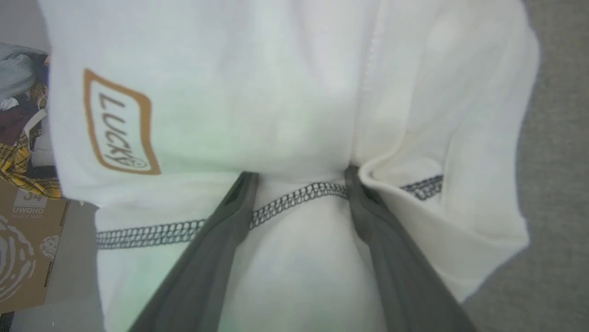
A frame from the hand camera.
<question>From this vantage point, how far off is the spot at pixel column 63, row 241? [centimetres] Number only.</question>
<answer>94.7</answer>
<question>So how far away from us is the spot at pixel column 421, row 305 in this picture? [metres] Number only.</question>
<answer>0.053</answer>
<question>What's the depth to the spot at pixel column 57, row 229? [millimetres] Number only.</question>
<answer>930</answer>
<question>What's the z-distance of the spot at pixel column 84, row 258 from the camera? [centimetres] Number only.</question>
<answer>86.3</answer>
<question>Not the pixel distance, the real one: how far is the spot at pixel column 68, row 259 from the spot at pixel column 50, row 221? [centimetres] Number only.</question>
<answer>18.2</answer>
